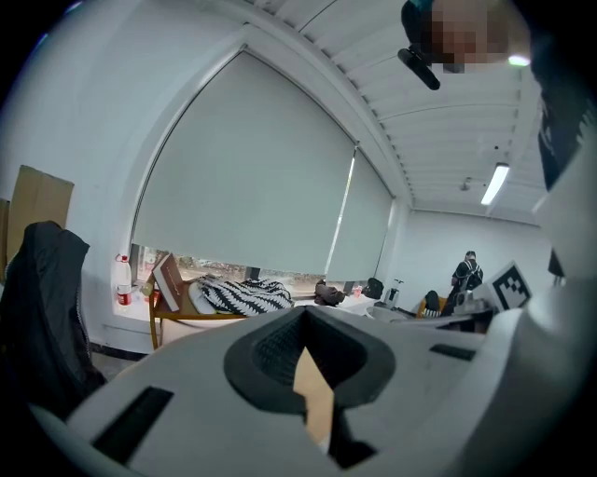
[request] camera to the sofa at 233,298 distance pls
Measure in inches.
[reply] approx. 21.3 inches
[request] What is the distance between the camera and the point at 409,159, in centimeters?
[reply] approx. 189.2 centimeters
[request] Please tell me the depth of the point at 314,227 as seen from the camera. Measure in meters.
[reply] approx. 1.396 meters
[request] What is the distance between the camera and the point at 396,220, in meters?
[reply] approx. 2.637 meters
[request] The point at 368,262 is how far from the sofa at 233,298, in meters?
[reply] approx. 2.361 meters
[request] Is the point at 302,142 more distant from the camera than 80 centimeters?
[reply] yes
